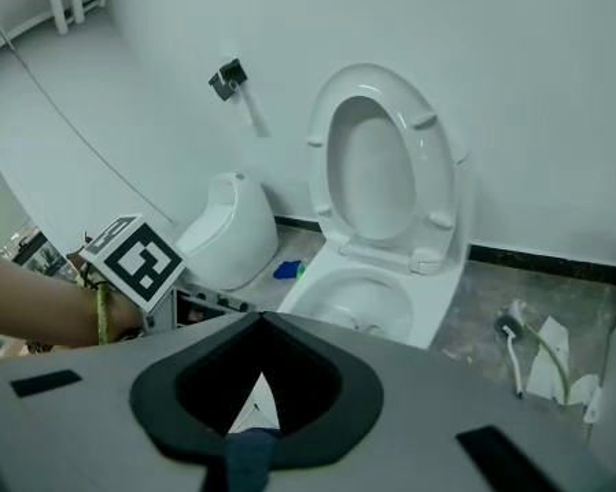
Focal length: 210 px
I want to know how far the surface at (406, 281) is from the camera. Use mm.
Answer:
488 mm.
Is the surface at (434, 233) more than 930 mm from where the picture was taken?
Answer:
No.
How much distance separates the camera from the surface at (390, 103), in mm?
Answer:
323 mm.
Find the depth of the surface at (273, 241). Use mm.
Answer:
1329 mm.
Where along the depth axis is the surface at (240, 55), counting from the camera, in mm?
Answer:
671 mm.
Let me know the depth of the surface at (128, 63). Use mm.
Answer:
964 mm.
